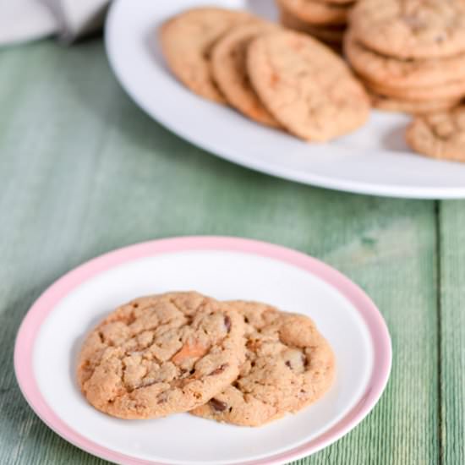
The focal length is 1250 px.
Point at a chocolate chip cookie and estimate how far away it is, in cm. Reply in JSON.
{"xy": [161, 355], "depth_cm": 52.0}
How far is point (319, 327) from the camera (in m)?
0.558
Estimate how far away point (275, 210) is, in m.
0.680
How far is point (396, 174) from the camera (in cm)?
65.9
